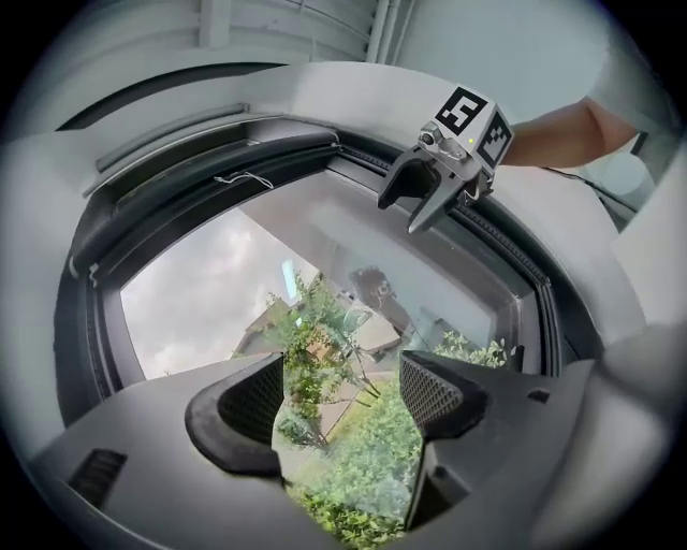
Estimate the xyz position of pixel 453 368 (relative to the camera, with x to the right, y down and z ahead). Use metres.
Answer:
(0.052, 0.045, 0.063)

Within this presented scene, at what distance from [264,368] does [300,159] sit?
1.365 ft

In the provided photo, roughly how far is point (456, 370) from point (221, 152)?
1.110 meters

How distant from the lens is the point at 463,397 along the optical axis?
0.142 ft

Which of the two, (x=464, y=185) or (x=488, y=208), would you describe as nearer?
(x=464, y=185)

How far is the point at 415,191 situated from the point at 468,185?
0.084 metres

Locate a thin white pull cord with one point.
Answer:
[246,175]

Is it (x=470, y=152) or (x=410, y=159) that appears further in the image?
(x=410, y=159)

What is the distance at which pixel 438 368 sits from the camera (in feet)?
0.220

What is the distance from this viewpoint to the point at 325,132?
1.308 feet

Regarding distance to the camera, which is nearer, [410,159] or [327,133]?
[410,159]

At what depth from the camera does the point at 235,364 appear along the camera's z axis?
0.076 meters

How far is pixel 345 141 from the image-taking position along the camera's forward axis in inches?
17.27

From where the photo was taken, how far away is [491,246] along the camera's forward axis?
1.087 ft

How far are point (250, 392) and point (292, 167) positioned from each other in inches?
18.98

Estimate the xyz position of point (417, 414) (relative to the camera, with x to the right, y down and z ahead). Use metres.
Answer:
(0.041, 0.080, 0.072)

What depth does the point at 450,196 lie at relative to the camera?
0.521 ft

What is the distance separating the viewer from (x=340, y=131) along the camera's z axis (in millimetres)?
437
